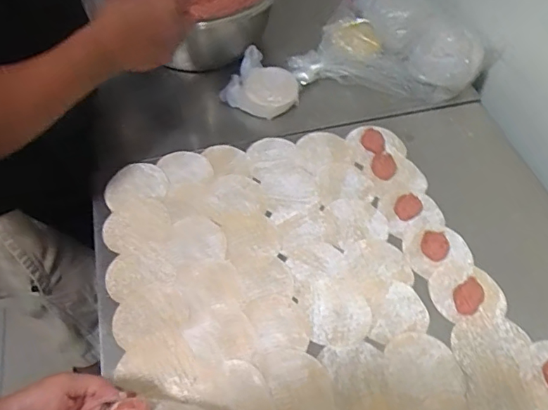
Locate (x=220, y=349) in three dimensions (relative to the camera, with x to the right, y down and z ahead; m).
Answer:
(-0.059, 0.160, 0.543)

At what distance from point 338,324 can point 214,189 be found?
251 millimetres

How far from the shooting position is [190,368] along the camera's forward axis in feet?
1.745

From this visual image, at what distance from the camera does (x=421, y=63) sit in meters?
0.776

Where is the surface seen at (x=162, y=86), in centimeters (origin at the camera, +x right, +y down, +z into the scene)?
(-17.0, -18.1, 75.0)

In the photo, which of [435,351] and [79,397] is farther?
[435,351]

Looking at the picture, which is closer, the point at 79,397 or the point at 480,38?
the point at 79,397

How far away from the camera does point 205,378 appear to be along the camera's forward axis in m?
0.526

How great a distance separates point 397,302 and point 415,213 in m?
0.132

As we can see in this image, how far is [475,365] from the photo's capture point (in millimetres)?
539

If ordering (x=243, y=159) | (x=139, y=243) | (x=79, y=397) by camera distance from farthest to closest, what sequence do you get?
1. (x=243, y=159)
2. (x=139, y=243)
3. (x=79, y=397)

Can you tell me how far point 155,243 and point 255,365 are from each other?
204 millimetres

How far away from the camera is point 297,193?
675mm

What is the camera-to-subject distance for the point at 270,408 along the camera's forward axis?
50.7cm

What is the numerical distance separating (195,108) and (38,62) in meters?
0.311

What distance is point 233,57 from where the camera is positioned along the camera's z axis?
835mm

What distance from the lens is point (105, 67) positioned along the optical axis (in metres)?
0.538

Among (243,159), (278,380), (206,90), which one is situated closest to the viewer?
(278,380)

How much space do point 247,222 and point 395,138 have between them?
0.862 feet

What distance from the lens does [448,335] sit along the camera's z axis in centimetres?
55.9

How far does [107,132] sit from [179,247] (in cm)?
23.3

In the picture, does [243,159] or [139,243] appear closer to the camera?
[139,243]

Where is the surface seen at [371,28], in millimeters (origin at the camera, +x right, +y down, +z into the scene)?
(163, -295, 827)
